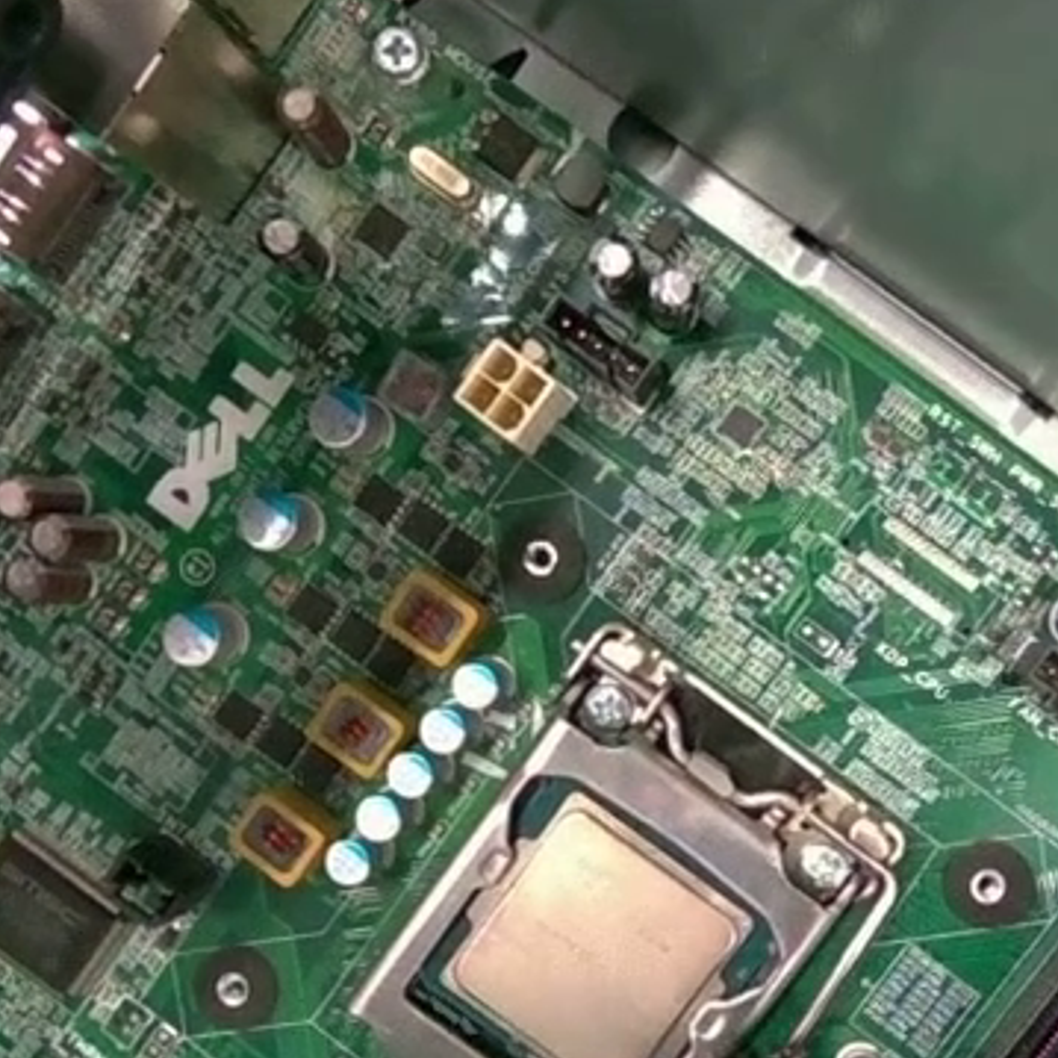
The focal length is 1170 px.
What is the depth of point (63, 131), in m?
0.157
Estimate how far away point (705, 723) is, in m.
0.158
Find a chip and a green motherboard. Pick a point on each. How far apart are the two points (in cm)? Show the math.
Chip: at (25, 897), depth ≈ 16.3 cm
Green motherboard: at (758, 496), depth ≈ 15.9 cm
Offset in the image plane ≈ 11.7 cm
Depth offset = 16.3 - 15.9 = 0.4 cm
Total distance = √(offset in the image plane² + depth offset²) = √(11.7² + 0.4²) = 11.7 cm
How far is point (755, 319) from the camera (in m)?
0.158
